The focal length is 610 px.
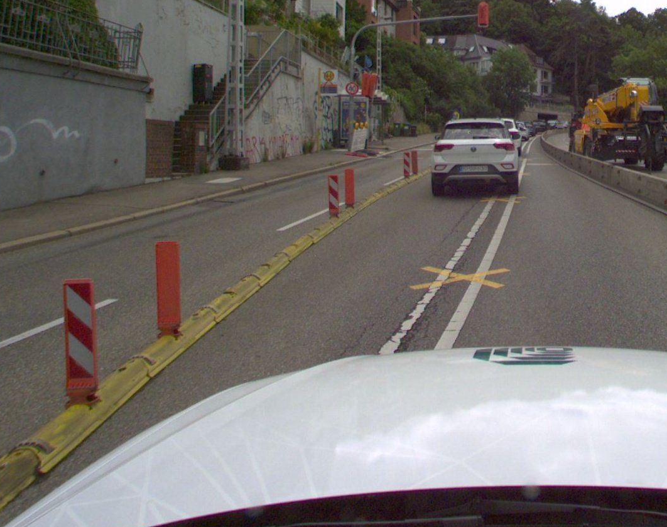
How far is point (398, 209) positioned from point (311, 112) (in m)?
16.7

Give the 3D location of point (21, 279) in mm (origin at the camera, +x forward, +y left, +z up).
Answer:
(7577, 2973, -52)

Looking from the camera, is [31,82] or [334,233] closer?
[334,233]

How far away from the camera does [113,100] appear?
14124 mm

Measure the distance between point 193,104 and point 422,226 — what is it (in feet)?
43.5

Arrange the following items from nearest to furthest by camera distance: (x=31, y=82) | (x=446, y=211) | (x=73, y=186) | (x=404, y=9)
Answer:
(x=446, y=211)
(x=31, y=82)
(x=73, y=186)
(x=404, y=9)

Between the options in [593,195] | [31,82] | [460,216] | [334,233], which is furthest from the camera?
[31,82]

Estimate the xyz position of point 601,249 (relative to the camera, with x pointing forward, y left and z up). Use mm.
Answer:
(6595, -3025, 57)

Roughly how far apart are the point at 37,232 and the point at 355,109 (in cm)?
2096

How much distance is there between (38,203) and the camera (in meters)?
12.7

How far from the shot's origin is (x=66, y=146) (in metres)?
13.1

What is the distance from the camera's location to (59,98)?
41.7ft

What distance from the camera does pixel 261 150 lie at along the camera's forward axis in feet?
70.5

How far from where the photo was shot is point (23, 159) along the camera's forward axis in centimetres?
1219

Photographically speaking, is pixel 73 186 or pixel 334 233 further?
pixel 73 186

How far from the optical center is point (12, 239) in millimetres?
9702

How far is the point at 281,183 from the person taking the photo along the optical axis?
658 inches

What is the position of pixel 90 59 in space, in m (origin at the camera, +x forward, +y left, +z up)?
(13.98, 4.84, 4.23)

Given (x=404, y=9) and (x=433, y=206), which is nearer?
(x=433, y=206)

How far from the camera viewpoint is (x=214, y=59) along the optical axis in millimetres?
21666

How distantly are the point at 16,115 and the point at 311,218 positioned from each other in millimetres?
5474

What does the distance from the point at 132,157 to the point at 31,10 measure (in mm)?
3557

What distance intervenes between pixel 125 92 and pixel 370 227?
7848mm
